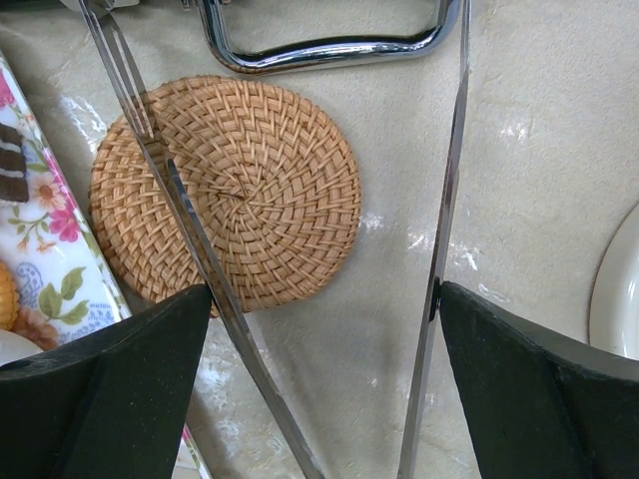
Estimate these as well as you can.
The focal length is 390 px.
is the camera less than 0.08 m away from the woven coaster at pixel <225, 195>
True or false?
False.
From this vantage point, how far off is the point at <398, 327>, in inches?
About 7.3 in.
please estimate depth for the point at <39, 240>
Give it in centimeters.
About 17.3 cm.
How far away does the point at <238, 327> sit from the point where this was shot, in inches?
About 7.1 in.
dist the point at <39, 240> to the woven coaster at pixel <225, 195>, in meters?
About 0.087 m.
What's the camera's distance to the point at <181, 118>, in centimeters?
About 16.7 cm.
